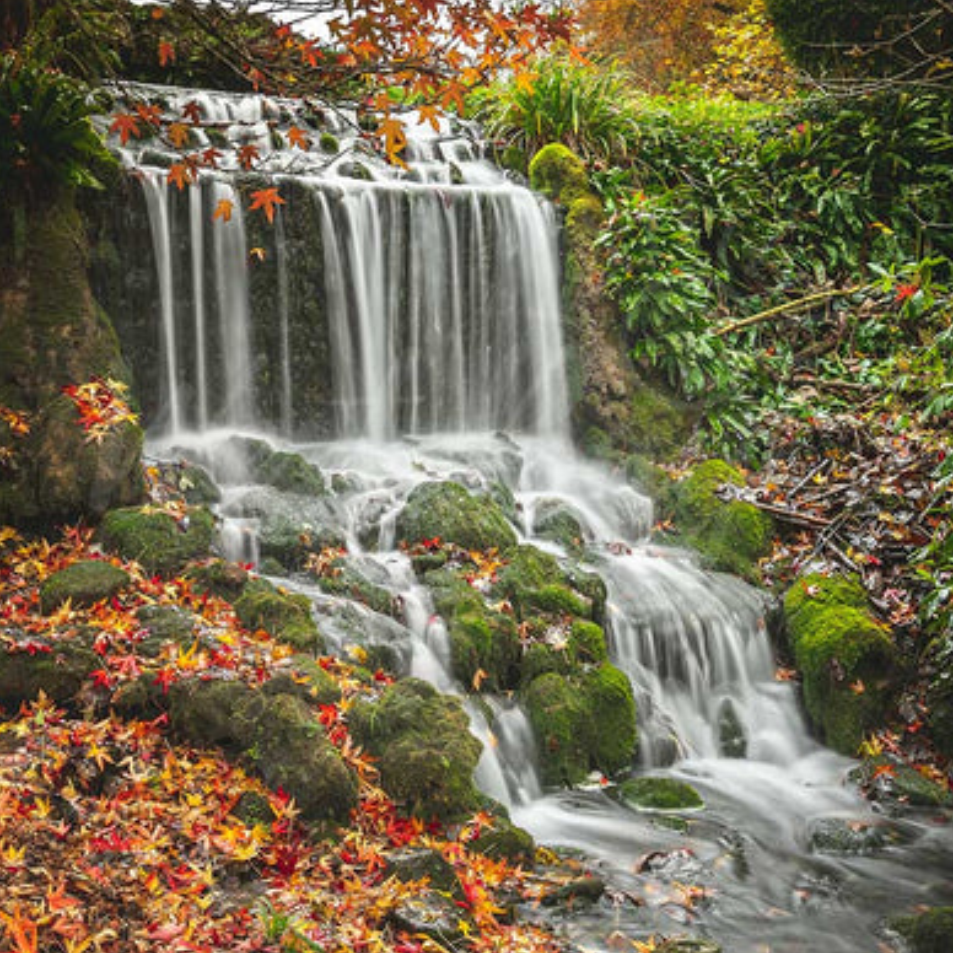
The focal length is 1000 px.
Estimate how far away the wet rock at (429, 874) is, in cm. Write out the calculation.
Edges: (386, 864), (461, 886)
Physical size ≈ 31.5 cm
Size in pixels = √((461 - 386)² + (886 - 864)²) = 78 px
Depth = focal length × physical size / size in pixels = 1000 × 31.5 / 78 = 403.8 cm
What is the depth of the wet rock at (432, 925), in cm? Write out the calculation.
Edges: (390, 908), (469, 937)
Physical size ≈ 31.3 cm
Size in pixels = √((469 - 390)² + (937 - 908)²) = 84 px
Depth = focal length × physical size / size in pixels = 1000 × 31.3 / 84 = 372.6 cm
